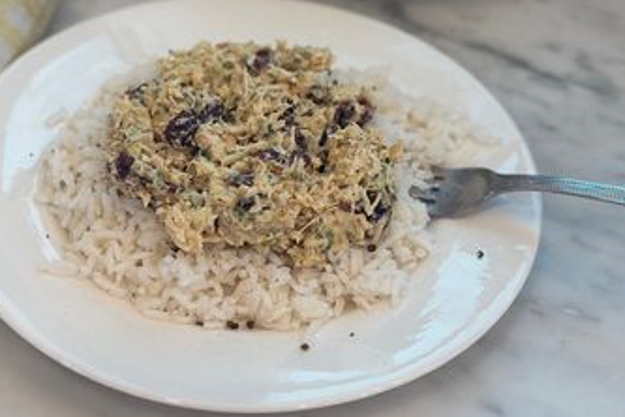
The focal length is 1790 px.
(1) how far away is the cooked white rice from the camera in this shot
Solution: 30.3 in
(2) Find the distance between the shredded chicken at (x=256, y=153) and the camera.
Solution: 30.8 in
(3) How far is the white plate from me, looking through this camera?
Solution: 29.3 in
